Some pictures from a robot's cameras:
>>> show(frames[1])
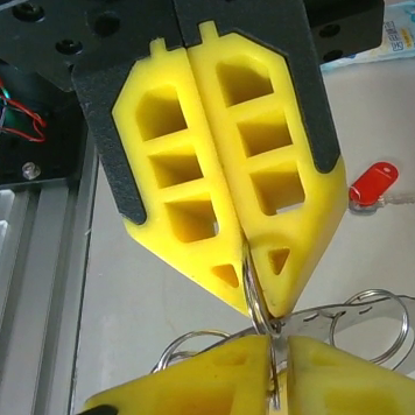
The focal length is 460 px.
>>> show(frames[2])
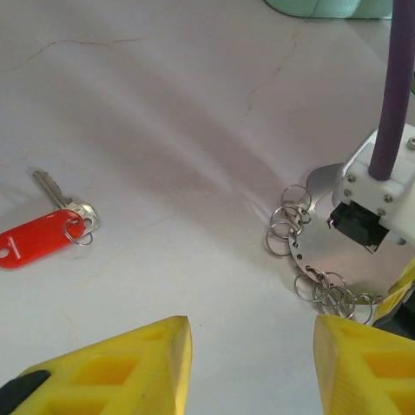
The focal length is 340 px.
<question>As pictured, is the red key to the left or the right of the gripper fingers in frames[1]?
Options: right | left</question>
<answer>right</answer>
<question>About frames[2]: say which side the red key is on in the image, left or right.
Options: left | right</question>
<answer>left</answer>
